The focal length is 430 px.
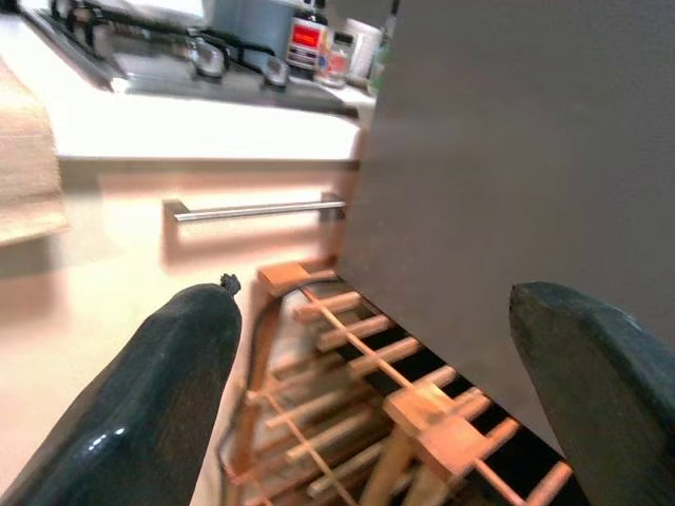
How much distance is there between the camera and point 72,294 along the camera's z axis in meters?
0.35

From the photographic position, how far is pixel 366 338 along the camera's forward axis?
1.456 ft

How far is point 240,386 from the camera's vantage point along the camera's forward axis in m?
0.55

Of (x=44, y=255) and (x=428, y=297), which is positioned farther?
(x=428, y=297)

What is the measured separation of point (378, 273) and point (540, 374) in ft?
1.18

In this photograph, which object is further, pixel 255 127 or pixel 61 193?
pixel 255 127

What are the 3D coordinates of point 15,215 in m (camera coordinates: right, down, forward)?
(-0.209, -0.025, 0.273)

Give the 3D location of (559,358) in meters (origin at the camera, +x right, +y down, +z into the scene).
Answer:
(0.041, 0.020, 0.081)

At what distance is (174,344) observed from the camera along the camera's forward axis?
6.8cm

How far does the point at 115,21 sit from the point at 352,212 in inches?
16.48

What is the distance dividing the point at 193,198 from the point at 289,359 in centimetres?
28.4

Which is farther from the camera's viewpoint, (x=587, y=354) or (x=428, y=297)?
(x=428, y=297)

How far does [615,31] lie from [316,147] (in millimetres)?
255

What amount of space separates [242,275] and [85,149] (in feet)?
0.68

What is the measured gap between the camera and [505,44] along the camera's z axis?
0.32 metres

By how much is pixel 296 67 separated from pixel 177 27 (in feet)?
0.75

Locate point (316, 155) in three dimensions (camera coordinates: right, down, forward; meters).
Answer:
(-0.024, -0.099, 0.432)

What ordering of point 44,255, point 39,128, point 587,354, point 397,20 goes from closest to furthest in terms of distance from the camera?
point 587,354 → point 39,128 → point 44,255 → point 397,20

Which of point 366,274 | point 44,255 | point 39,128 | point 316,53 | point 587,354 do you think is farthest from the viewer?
point 316,53

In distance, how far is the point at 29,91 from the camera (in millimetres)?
280

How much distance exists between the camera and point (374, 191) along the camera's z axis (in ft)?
1.43

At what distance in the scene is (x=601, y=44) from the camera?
10.70 inches

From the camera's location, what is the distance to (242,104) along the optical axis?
408 mm
